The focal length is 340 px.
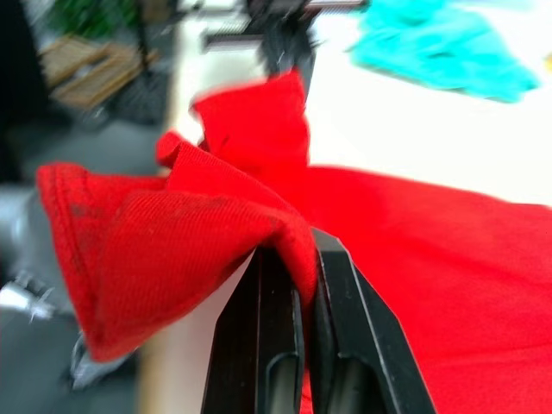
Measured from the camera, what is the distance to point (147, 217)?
7.1 centimetres

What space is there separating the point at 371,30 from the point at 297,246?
505mm

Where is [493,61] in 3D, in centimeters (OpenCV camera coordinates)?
(30.6, -20.1, 46.9)

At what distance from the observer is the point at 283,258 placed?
6.6cm

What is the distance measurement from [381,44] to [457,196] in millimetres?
271

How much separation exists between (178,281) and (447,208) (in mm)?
266

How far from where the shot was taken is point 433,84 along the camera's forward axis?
1.399 ft

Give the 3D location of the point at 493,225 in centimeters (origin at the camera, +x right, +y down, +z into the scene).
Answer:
(17.6, 1.7, 27.0)

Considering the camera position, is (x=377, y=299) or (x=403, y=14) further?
(x=403, y=14)

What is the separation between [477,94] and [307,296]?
46.7cm

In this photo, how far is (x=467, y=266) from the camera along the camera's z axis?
23.8 cm

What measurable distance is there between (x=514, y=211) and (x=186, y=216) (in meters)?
0.313

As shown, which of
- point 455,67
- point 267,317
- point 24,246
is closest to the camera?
point 267,317

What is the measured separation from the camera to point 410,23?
1.610 feet

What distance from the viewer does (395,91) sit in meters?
0.404

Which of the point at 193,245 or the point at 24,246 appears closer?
the point at 193,245

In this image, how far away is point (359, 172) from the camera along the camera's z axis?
28.6 centimetres

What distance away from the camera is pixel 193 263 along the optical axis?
0.211ft

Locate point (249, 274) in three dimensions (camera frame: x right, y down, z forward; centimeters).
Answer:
(-0.5, 1.3, 6.4)

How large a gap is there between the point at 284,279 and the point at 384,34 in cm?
50.2

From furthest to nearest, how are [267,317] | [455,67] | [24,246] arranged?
[455,67] > [24,246] > [267,317]

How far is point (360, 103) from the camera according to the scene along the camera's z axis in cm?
37.6

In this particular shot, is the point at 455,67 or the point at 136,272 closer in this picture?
the point at 136,272
